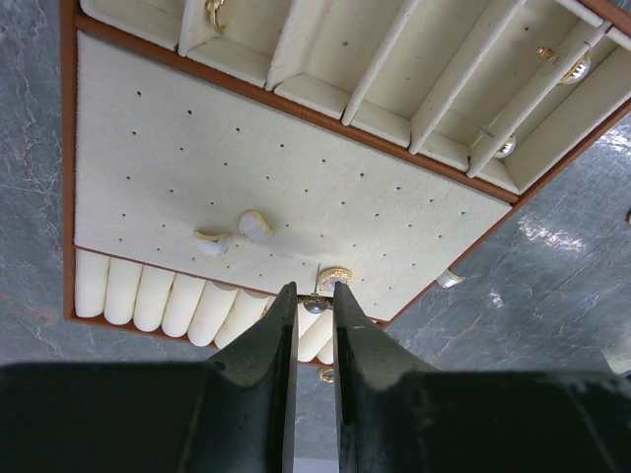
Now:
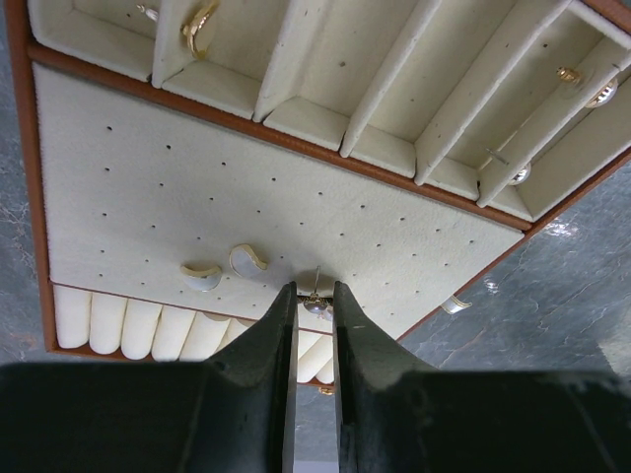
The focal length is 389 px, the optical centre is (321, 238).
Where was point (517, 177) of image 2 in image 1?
[502, 149]
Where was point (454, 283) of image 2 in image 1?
[447, 256]
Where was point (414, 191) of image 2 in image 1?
[409, 161]
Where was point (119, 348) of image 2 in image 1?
[132, 319]
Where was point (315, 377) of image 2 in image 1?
[317, 357]
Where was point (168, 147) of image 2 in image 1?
[189, 112]
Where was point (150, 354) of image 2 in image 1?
[160, 326]
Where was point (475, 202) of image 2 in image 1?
[465, 173]
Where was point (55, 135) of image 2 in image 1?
[91, 99]
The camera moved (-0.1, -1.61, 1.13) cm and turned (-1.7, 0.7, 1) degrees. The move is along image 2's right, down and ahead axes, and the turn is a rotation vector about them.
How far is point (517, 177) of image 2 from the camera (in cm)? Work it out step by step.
In image 1: (502, 149)
Lens distortion: small
Without the rotation = (502, 149) rotated by (1.7, -0.7, -1) degrees = (496, 134)
Parallax in y = 134 - 177 = -43 px
Pixels from centre = 134 - 238 = -104 px
Depth = (focal length · move down - pixels from centre · move ahead) / parallax = (389 · (-1.61) - (-104) · 1.13) / (-43) = (-626.29 - (-117.52)) / (-43) = -508.77 / (-43) = 11.8 cm
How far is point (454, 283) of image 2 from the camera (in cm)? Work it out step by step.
In image 1: (447, 256)
Lens distortion: small
Without the rotation = (447, 256) rotated by (1.7, -0.7, -1) degrees = (442, 242)
Parallax in y = 242 - 283 = -41 px
Pixels from centre = 242 - 238 = 4 px
Depth = (focal length · move down - pixels from centre · move ahead) / parallax = (389 · (-1.61) - 4 · 1.13) / (-41) = (-626.29 - 4.52) / (-41) = -630.81 / (-41) = 15.4 cm
